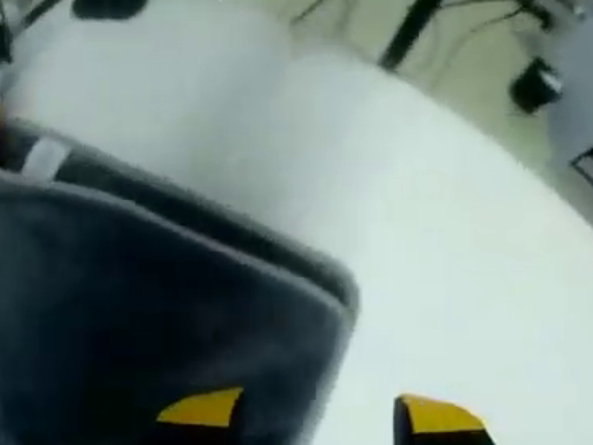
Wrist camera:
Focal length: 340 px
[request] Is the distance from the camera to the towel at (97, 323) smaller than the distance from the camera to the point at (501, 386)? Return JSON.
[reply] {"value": true}
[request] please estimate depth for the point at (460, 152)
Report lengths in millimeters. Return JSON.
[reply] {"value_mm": 307}
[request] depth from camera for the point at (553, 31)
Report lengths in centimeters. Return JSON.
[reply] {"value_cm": 173.5}
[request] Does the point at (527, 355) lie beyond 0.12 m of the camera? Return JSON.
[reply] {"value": true}
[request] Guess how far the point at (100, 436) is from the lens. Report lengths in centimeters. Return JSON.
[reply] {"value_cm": 15.4}
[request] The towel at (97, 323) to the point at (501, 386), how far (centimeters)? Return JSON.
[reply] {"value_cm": 31.3}
